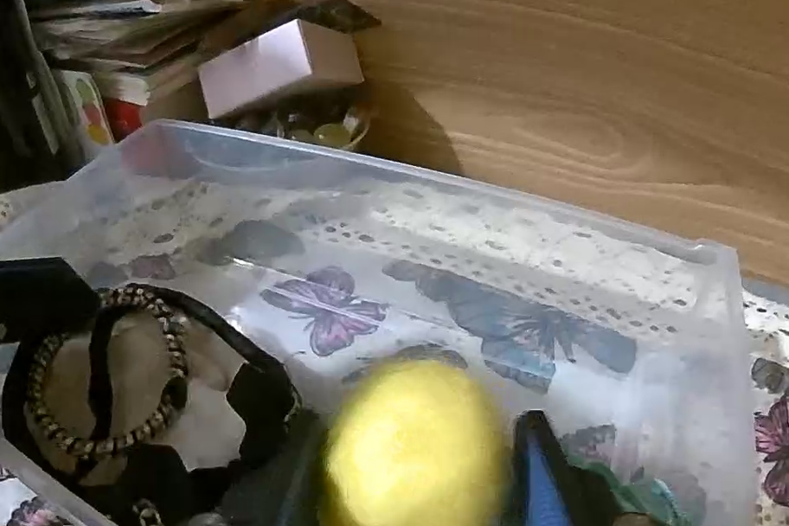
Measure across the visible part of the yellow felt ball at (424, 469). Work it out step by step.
Actual size ≈ 3.6 cm
Opposite edges: (322, 468), (510, 471)
Apparent size = √((510 − 322)² + (471 − 468)²) = 188 px
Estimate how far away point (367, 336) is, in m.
0.230
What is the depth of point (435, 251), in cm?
26.4
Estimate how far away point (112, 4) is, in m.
0.225
